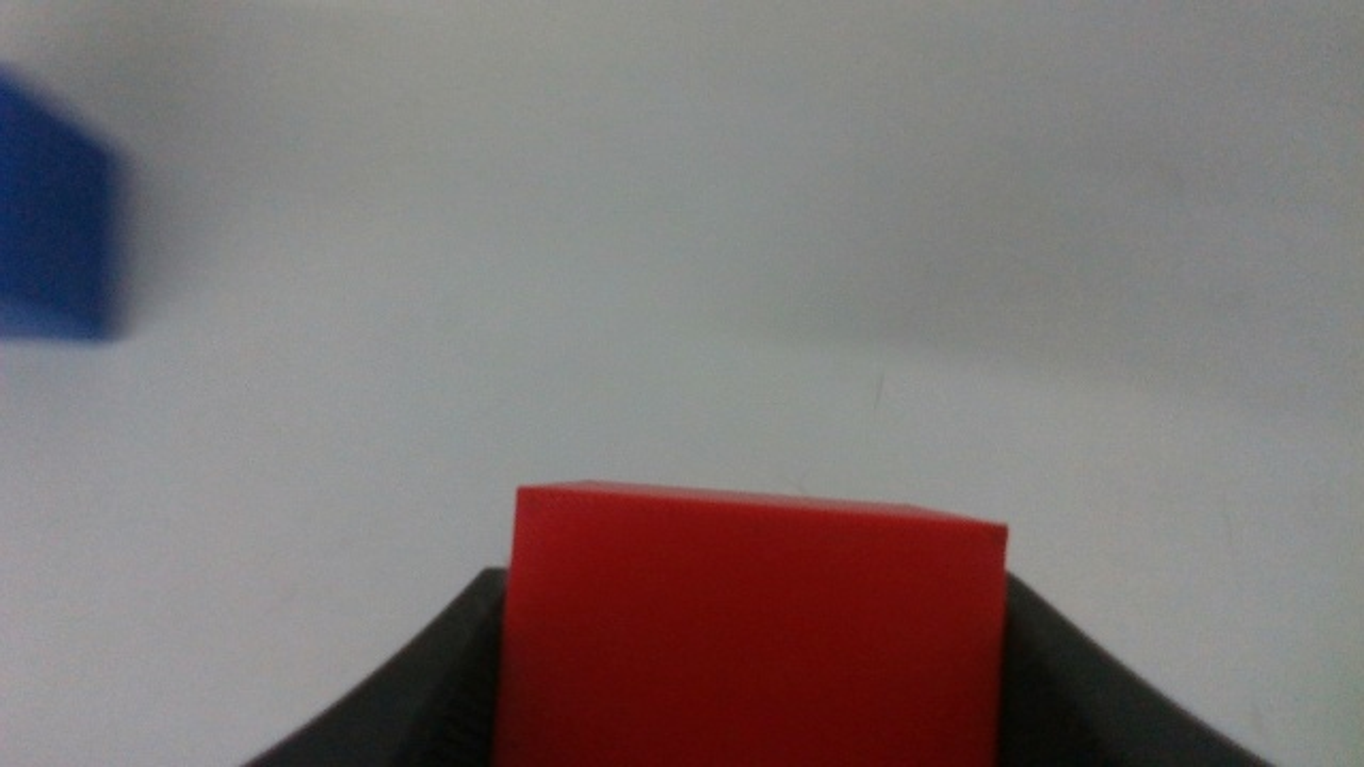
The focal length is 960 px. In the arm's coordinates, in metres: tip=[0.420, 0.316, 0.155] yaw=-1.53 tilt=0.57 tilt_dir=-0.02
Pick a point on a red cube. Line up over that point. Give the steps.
Red cube: at (751, 618)
Spot straight below the gripper: (736, 638)
Error right in the picture ≈ -0.001 m
Error up in the picture ≈ 0.003 m
Picture right, in the arm's axes = (cos(yaw), sin(yaw)) = (cos(-1.53), sin(-1.53)) = (0.041, -0.999)
Picture up, in the arm's axes = (-sin(yaw), cos(yaw)) = (0.999, 0.041)
Move = error right × picture right + error up × picture up = -0.001 × (0.041, -0.999) + 0.003 × (0.999, 0.041) = (0.003, 0.001) m
New position = tip + move = (0.420, 0.316) + (0.003, 0.001) = (0.423, 0.317) m
Length of the move = √(0.003² + 0.001²) = 0.003 m
Already lined up (within 0.02 m)? 0.003 < 0.02, so yes
